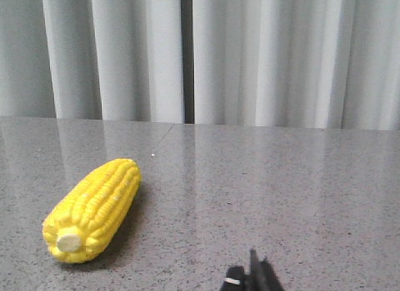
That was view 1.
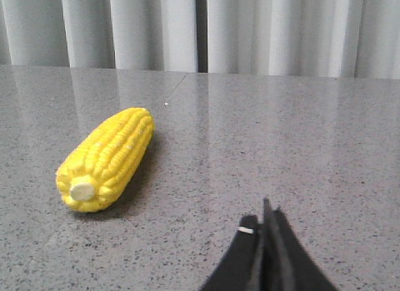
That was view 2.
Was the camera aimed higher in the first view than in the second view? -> yes
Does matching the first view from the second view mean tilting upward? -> yes
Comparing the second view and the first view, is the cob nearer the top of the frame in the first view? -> no
